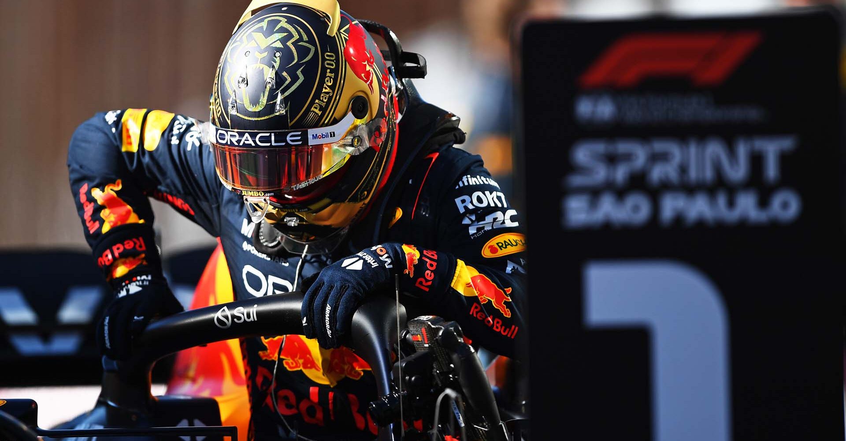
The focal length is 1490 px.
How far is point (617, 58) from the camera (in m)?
1.24
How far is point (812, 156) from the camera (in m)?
1.24
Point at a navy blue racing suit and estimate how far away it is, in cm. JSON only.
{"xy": [402, 213], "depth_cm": 197.4}
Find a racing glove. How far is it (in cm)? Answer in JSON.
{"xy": [342, 293], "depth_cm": 165.2}
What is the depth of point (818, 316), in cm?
124.0
